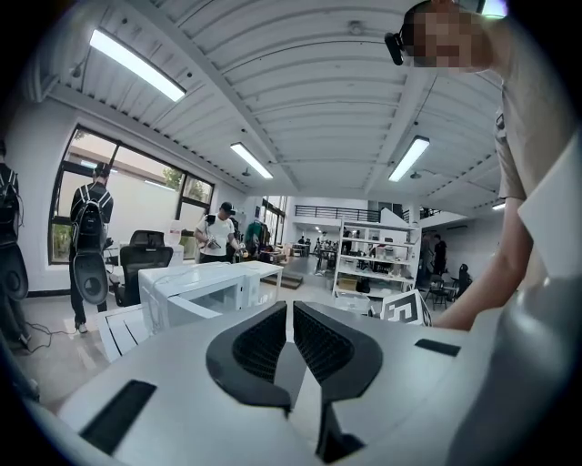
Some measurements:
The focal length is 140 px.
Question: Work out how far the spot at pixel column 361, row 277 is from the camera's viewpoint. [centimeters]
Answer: 337.7 cm

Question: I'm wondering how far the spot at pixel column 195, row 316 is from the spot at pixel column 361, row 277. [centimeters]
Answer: 387.6 cm

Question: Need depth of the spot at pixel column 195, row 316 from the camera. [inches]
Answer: 11.2 in

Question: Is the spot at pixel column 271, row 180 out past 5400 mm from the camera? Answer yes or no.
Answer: no

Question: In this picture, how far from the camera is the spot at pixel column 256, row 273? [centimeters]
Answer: 67.3 cm

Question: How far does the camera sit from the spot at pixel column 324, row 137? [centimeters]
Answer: 193.0 cm

